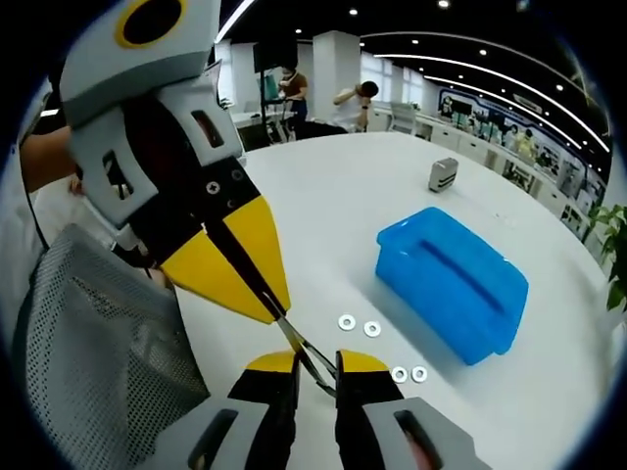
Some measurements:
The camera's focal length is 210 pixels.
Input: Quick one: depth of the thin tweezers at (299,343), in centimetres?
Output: It's roughly 9 cm from the lens.
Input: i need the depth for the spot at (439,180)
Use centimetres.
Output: Roughly 37 cm from the viewpoint.
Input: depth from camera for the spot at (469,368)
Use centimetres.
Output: Looks like 13 cm.
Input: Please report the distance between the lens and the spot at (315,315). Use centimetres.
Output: Roughly 19 cm.
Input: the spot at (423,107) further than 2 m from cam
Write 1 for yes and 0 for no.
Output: 1
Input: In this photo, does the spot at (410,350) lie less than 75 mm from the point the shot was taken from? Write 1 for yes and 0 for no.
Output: 0
